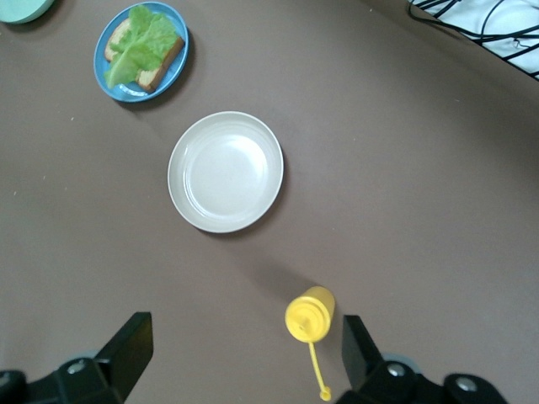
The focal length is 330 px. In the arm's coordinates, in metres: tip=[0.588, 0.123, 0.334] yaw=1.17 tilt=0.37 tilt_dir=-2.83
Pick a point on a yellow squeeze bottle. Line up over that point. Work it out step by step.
Yellow squeeze bottle: at (309, 313)
Spot straight below the gripper: (318, 278)
Offset right in the image ≈ 0.005 m, after correcting for the viewing angle (in raw pixels, the point is left of the landing spot)
Offset up in the image ≈ -0.027 m
Image right, in the arm's axes = (cos(yaw), sin(yaw)) = (cos(1.17), sin(1.17)) = (0.390, 0.921)
Image up, in the arm's axes = (-sin(yaw), cos(yaw)) = (-0.921, 0.390)
Move = offset right × image right + offset up × image up = 0.005 × (0.390, 0.921) + (-0.027) × (-0.921, 0.390) = (0.027, -0.006) m
New position = tip + move = (0.588, 0.123) + (0.027, -0.006) = (0.615, 0.117) m
Length of the move = √(0.027² + (-0.006)²) = 0.028 m
Lined up to begin with (within 0.02 m)? 0.028 ≥ 0.02, so no
